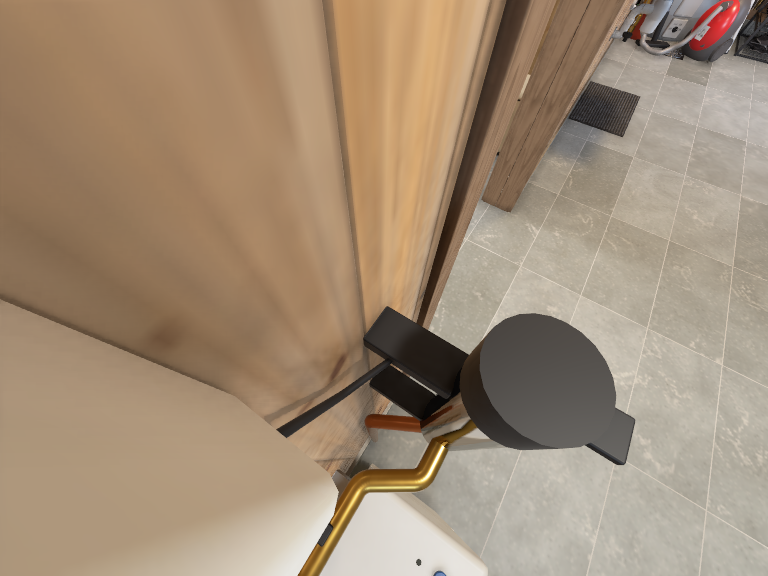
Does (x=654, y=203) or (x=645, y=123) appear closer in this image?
(x=654, y=203)

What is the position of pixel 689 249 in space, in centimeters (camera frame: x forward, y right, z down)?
(158.2, 159.6, -20.1)

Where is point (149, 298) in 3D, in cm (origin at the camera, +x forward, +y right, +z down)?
(7.1, -5.5, 0.2)

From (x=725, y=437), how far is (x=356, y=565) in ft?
4.908

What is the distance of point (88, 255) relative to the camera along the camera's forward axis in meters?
0.056

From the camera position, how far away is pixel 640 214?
66.79 inches

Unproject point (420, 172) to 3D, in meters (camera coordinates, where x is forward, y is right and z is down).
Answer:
(0.184, 0.022, -0.070)

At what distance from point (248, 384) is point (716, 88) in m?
3.780

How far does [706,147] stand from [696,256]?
3.318 feet

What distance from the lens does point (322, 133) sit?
0.306 ft

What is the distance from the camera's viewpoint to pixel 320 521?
0.232 feet

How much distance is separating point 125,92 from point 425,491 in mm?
1264

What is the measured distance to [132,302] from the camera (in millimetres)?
68

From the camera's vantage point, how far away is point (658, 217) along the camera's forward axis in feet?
5.536

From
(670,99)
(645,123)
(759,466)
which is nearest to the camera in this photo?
(759,466)

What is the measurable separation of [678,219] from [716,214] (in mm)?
239

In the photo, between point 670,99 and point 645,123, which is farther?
point 670,99

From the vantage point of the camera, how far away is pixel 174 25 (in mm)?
50

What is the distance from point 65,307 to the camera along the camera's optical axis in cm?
5.7

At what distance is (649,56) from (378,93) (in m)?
3.837

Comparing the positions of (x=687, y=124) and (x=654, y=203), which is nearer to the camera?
(x=654, y=203)

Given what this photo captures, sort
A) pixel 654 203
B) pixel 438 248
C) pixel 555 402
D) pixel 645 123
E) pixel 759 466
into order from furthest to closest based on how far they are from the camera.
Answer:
pixel 645 123 > pixel 654 203 > pixel 759 466 > pixel 438 248 > pixel 555 402

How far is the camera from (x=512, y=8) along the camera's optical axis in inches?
6.49
